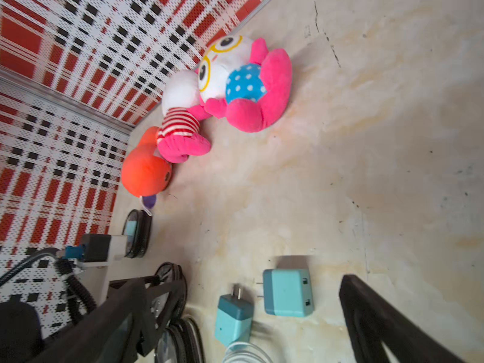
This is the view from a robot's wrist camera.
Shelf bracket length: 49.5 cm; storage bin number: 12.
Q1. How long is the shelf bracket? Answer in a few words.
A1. 49.5 cm

Q2. How broad is the adapters at pixel (233,318)? Round it. Don't use digits.
A2. Four centimetres.

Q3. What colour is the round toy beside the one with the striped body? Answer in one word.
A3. Orange

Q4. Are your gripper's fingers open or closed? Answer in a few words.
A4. They are open.

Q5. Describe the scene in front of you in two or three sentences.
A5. A pale, scuffed surface fills most of the view, with a few soft, brightly coloured toys along its far side by a red and white woven panel. Closer to me are two light blue plug adapters, a coil of pale cable and some dark items with black cables. The dark fingers of my gripper show at the bottom of the view.

